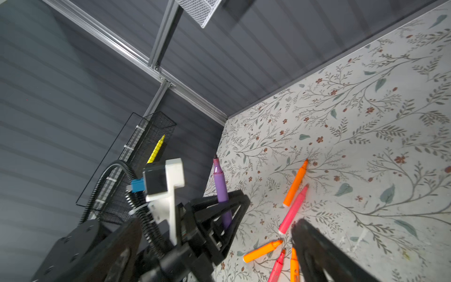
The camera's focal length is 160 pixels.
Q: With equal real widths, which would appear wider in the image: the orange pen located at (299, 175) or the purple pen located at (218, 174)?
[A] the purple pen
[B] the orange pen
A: [A]
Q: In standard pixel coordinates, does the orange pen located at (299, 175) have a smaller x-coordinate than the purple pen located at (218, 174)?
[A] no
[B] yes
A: [A]
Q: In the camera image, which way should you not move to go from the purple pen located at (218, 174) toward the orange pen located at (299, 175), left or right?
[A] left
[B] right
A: [A]
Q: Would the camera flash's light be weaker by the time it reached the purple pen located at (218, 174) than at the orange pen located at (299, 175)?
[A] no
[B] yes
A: [A]
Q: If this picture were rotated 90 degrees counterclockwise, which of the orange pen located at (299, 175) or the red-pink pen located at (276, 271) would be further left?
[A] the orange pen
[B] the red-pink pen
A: [A]
